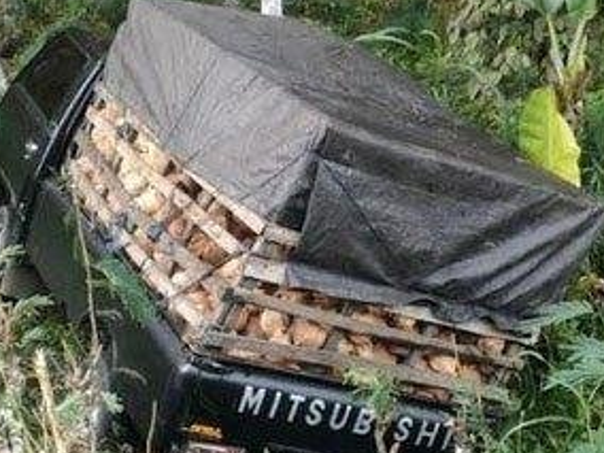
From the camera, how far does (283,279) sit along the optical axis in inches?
167

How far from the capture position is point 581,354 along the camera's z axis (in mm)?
2882

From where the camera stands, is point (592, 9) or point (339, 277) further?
point (592, 9)

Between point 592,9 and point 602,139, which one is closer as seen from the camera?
point 592,9

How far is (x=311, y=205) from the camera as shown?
4196mm

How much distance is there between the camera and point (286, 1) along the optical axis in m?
11.5

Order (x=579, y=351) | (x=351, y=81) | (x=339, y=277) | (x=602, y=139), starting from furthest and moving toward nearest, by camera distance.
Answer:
(x=602, y=139), (x=351, y=81), (x=339, y=277), (x=579, y=351)

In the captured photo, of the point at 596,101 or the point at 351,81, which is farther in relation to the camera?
the point at 596,101

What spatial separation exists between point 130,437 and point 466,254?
1748 millimetres

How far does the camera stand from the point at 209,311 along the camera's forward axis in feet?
14.6

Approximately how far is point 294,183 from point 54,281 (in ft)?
6.74

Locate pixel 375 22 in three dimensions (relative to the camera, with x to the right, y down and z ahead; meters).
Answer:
(0.78, -2.16, 11.30)

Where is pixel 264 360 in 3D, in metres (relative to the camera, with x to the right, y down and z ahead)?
(-0.15, 0.54, 4.39)

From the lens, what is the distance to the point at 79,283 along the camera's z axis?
5.36 m

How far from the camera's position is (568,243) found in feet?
15.2

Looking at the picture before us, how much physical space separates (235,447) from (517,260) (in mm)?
1408

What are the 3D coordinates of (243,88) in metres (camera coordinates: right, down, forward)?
(-0.26, -0.62, 4.78)

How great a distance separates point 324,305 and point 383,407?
156cm

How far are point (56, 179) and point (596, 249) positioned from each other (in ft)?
10.3

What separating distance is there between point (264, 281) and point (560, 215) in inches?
51.4

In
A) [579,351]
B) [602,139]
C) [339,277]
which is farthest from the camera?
[602,139]

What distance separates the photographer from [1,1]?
11.5 metres

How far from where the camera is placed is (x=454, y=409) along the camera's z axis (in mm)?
4624
